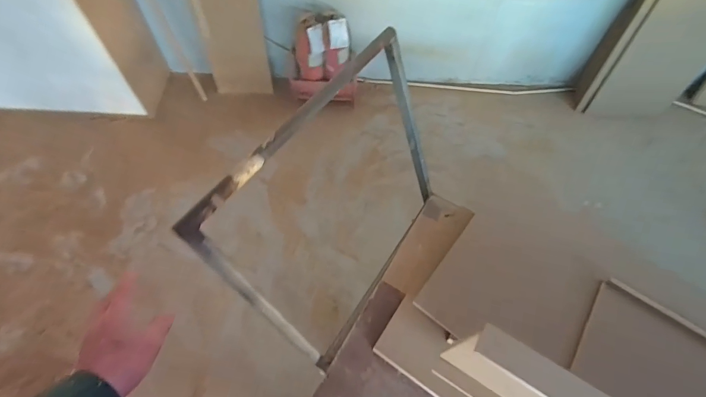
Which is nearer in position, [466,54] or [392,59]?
[392,59]

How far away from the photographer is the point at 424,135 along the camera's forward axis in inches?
86.43

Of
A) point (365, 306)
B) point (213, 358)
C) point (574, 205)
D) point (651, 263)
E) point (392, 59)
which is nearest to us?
point (392, 59)

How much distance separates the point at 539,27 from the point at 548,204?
3.478 ft

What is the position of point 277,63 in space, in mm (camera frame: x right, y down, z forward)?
(-470, -842, 2115)

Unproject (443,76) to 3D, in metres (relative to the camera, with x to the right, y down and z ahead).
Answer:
(0.596, -0.809, 2.240)

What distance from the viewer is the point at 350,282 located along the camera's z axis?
1.510 m

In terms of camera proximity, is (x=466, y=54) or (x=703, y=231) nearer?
(x=703, y=231)

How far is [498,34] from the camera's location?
6.841 ft

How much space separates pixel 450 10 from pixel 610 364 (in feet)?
6.761

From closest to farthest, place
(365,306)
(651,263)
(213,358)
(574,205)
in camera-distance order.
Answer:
1. (365,306)
2. (213,358)
3. (651,263)
4. (574,205)

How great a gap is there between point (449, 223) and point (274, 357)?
0.839 meters

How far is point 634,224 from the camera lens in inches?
61.97

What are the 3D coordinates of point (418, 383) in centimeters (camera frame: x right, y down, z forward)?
(17.5, 49.2, 89.9)

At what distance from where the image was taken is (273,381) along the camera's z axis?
1.273 metres

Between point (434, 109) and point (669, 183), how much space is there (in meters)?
1.196

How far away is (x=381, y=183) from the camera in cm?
176.9

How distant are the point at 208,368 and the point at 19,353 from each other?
0.815 m

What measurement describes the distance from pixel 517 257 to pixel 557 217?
32.3cm

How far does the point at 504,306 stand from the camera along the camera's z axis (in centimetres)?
204.2

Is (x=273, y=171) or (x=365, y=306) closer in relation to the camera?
(x=365, y=306)

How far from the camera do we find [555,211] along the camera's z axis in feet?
6.265

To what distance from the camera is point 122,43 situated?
181.6 centimetres
